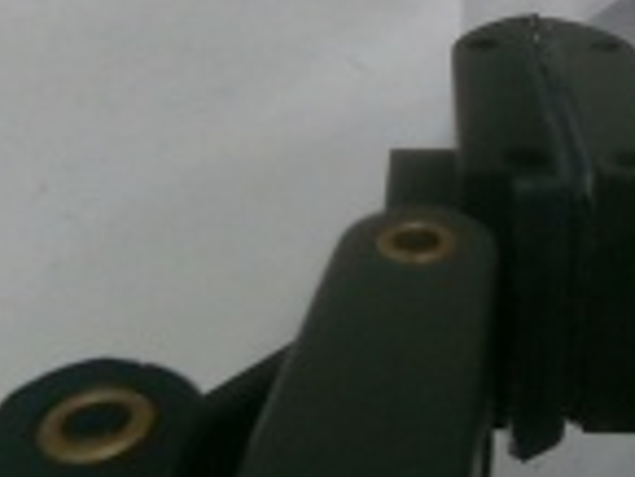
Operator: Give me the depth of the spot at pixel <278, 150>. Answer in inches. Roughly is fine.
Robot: 6 in
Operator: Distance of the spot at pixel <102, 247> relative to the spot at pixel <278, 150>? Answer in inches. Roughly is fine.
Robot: 1 in
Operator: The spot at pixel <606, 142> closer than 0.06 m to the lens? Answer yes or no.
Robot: No
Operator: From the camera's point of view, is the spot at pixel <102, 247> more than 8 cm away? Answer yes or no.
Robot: Yes
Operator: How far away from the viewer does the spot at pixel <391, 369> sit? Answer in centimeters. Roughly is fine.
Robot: 7 cm
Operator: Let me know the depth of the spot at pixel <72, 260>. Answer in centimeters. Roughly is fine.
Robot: 15 cm
